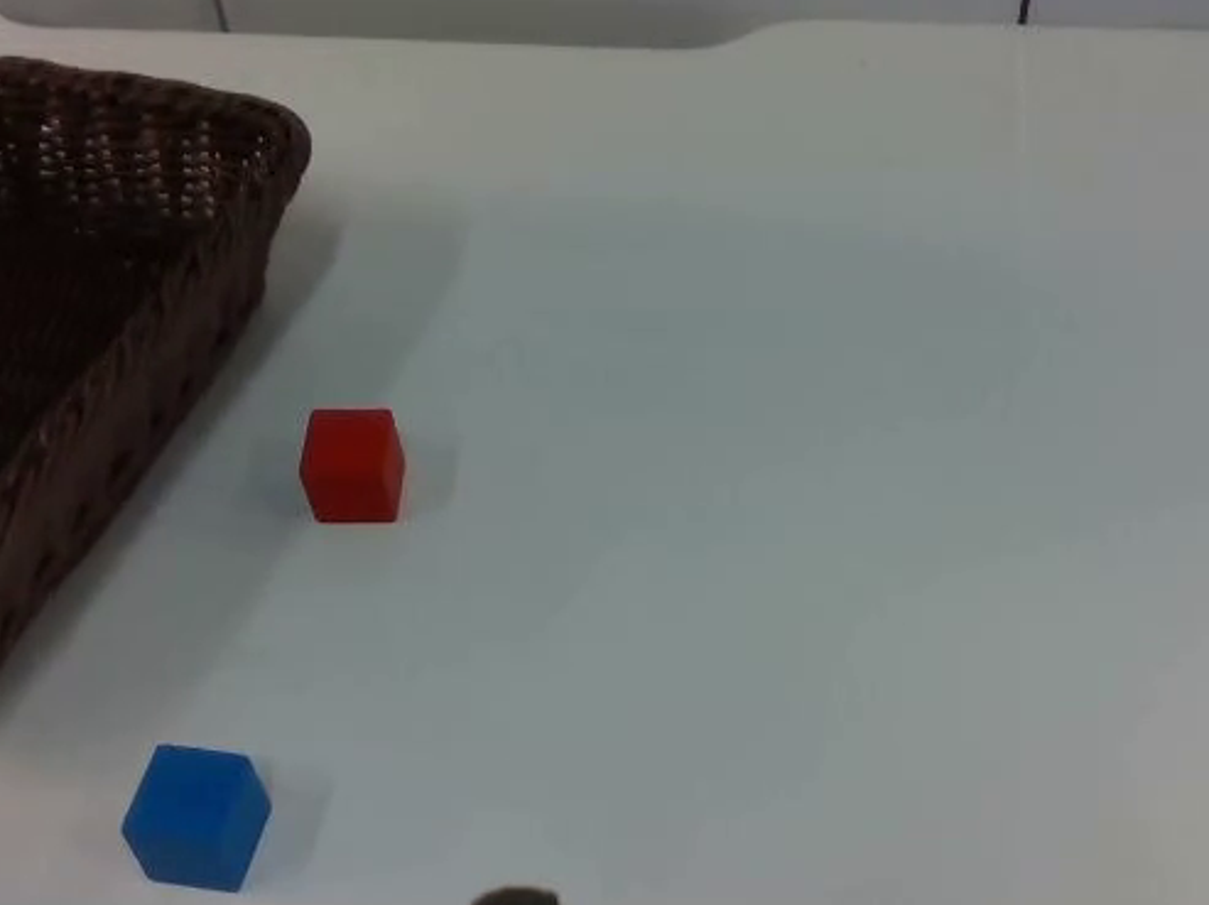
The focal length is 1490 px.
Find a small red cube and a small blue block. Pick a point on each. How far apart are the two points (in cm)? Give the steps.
Small red cube: at (351, 457), depth ≈ 51.7 cm
Small blue block: at (194, 820), depth ≈ 42.3 cm
Difference in the image plane ≈ 11.4 cm
Depth difference = 51.7 − 42.3 = 9.4 cm
Total distance = √(difference in the image plane² + depth difference²) = √(11.4² + 9.4²) = 14.8 cm
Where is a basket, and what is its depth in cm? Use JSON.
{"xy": [57, 226], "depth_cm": 63.5}
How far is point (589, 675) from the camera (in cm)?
48.7
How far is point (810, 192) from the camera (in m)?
0.65
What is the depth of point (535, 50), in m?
0.73
